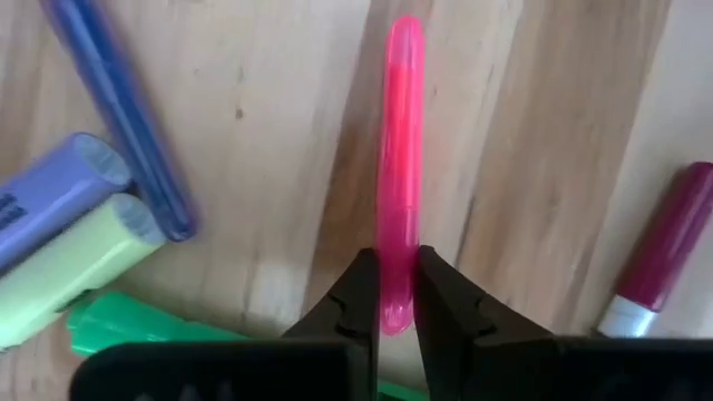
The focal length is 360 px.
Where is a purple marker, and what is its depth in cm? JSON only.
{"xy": [50, 194], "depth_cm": 9.3}
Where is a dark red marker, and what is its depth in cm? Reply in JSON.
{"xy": [663, 251], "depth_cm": 10.8}
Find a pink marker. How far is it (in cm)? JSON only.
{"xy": [401, 167], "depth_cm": 9.8}
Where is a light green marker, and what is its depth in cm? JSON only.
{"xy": [66, 262], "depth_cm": 9.6}
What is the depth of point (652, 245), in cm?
11.0
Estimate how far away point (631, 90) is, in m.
0.111
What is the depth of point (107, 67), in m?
0.098
